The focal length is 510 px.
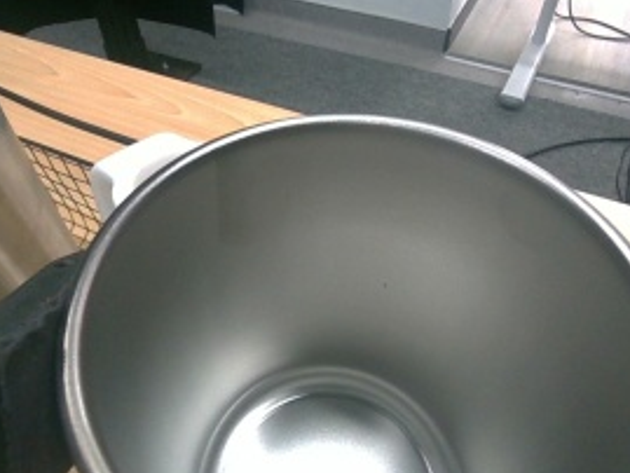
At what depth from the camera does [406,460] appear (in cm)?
10.6

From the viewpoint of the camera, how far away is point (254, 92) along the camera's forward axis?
155.2 centimetres

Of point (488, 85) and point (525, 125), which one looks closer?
point (525, 125)

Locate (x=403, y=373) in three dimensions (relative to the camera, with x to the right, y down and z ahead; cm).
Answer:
(1.9, 3.0, 11.2)

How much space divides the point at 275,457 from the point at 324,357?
24mm

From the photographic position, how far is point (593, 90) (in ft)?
5.092

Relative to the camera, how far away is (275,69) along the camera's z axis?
1.635 metres

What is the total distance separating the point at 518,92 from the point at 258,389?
1.550 meters

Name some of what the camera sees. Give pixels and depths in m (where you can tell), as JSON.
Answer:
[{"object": "white handle", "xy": [129, 162]}, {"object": "steel mug", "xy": [375, 333], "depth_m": 0.110}]

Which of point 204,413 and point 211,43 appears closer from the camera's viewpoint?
point 204,413

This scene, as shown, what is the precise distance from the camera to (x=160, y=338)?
0.087m

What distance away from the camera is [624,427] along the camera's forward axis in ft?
0.233

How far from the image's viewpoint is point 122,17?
56.93 inches

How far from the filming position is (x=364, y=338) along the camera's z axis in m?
0.112

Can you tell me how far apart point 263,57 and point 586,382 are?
173.5cm

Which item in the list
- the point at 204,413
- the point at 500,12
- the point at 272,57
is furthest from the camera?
the point at 500,12

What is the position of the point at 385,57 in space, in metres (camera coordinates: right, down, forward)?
(0.230, -0.589, 1.675)

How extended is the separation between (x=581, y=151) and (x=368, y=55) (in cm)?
72.4
